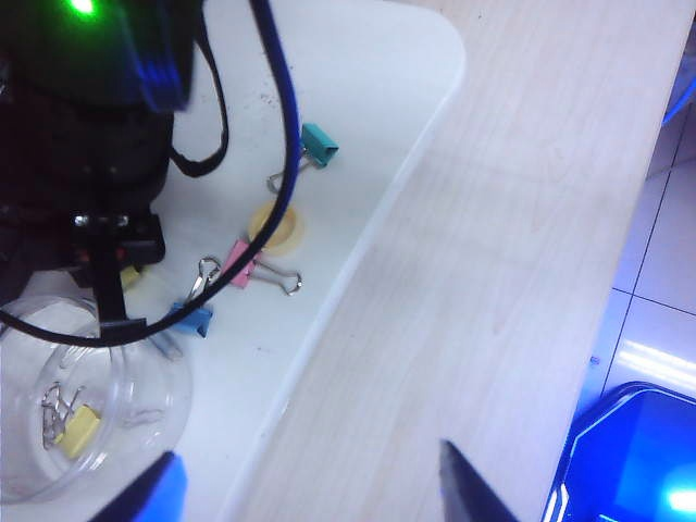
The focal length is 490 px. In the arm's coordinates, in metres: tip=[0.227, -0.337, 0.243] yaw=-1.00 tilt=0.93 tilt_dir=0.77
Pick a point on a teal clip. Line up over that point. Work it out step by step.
Teal clip: pixel (318, 144)
Spot straight below the gripper: (435, 470)
Gap right in the image ≈ -0.060 m
Gap up in the image ≈ 0.192 m
Image right, in the arm's axes = (cos(yaw), sin(yaw)) = (cos(-1.00), sin(-1.00)) = (0.540, -0.841)
Image up, in the arm's axes = (-sin(yaw), cos(yaw)) = (0.841, 0.540)
Move = gap right × image right + gap up × image up = -0.060 × (0.540, -0.841) + 0.192 × (0.841, 0.540) = (0.129, 0.154) m
New position = tip + move = (0.227, -0.337) + (0.129, 0.154) = (0.356, -0.183) m
Distance to move = √(0.129² + 0.154²) = 0.201 m
Lined up already (within 0.02 m)? 0.201 ≥ 0.02, so no
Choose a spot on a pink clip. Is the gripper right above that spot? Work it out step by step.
Pink clip: pixel (240, 282)
Spot straight below the gripper: (435, 470)
Gap right in the image ≈ -0.108 m
Gap up in the image ≈ 0.104 m
Image right, in the arm's axes = (cos(yaw), sin(yaw)) = (cos(-1.00), sin(-1.00)) = (0.540, -0.841)
Image up, in the arm's axes = (-sin(yaw), cos(yaw)) = (0.841, 0.540)
Move = gap right × image right + gap up × image up = -0.108 × (0.540, -0.841) + 0.104 × (0.841, 0.540) = (0.029, 0.147) m
New position = tip + move = (0.227, -0.337) + (0.029, 0.147) = (0.256, -0.190) m
Distance to move = √(0.029² + 0.147²) = 0.150 m
Lined up (within 0.02 m)? 0.150 ≥ 0.02, so no
